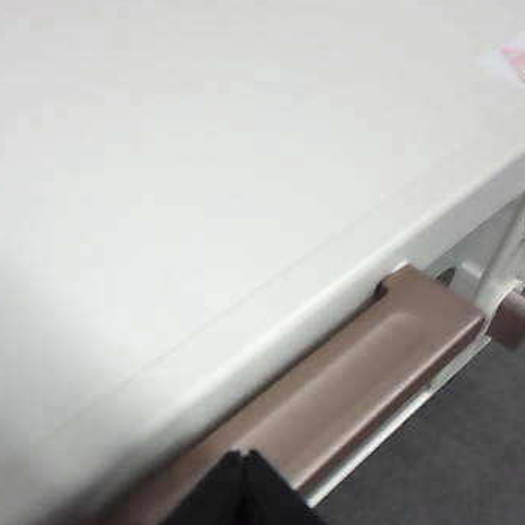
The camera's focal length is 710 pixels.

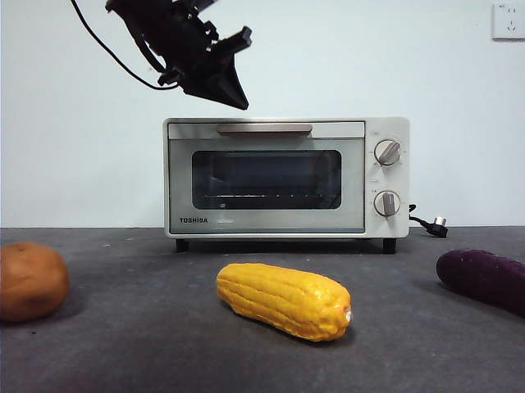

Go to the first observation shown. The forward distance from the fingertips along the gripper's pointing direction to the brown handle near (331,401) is 4.9 cm.
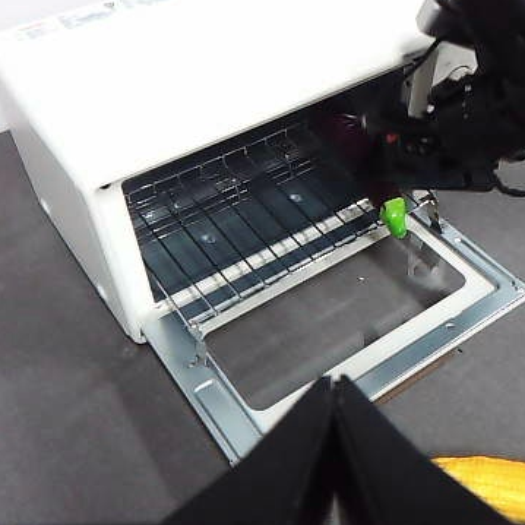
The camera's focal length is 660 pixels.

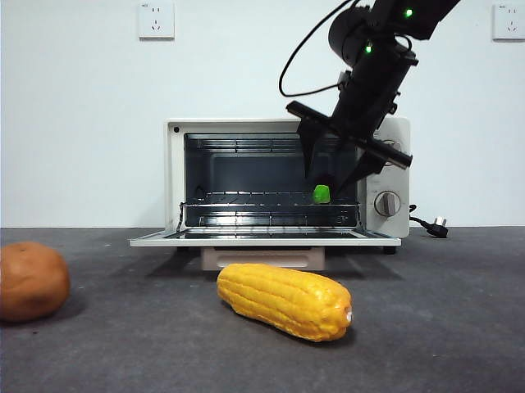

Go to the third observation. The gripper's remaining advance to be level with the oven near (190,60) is 41.7 cm.
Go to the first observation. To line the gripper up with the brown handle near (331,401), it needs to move 2.1 cm to the right.
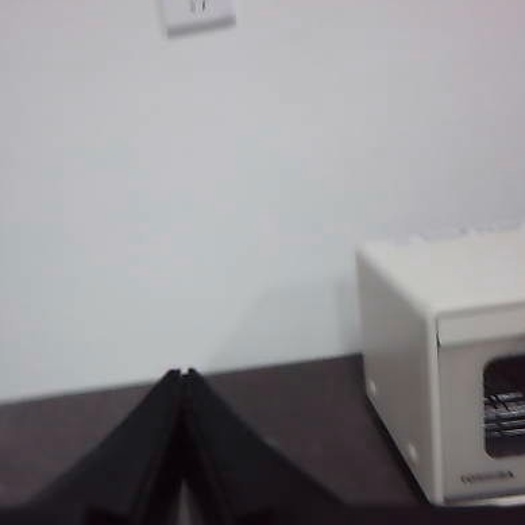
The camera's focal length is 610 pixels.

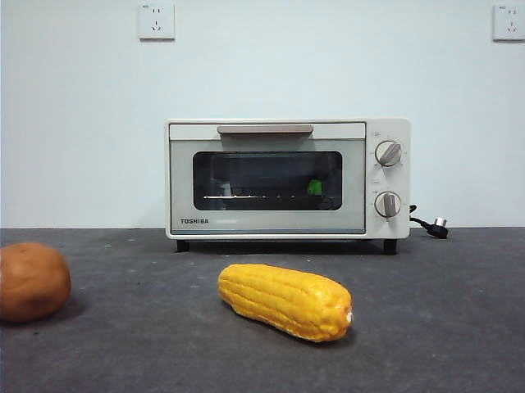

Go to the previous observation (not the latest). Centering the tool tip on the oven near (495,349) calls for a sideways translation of 23.1 cm to the right.
